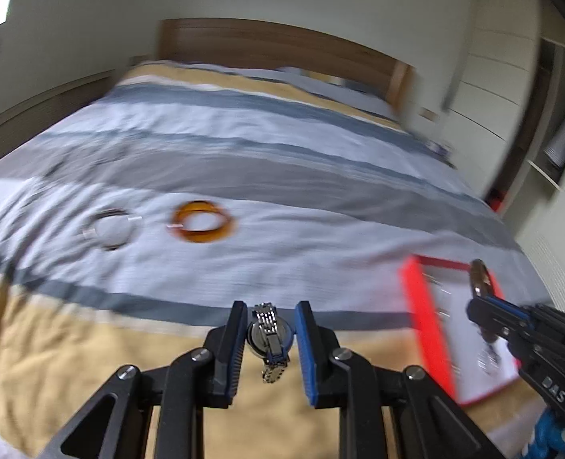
**Question:** For this image, determine the depth of pixel (287,150). [centimetres] Digits only.
**Answer:** 55.4

**Question:** i need the depth for pixel (136,355)
[centimetres] Digits only.
**Answer:** 16.2

**Question:** Is the distance from the camera to pixel (156,59) smaller than the distance from the camera to pixel (237,271)? (yes/no)
**Answer:** no

**Question:** Is pixel (190,244) farther from the camera than pixel (209,185), or is it the other way around?
**Answer:** pixel (209,185)

